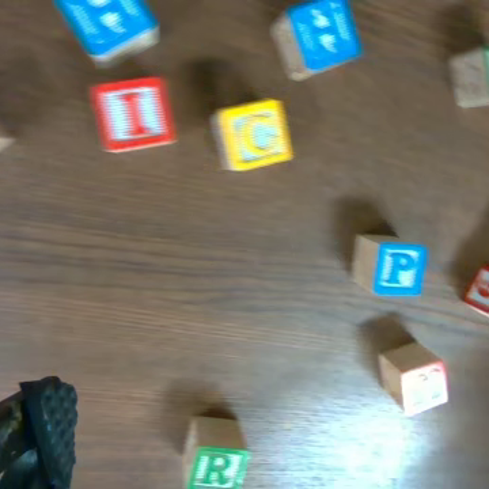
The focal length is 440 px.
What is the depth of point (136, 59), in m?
0.23
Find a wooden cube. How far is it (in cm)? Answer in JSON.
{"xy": [409, 366], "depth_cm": 28.0}
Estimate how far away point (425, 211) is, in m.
0.29
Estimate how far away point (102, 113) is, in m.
0.20
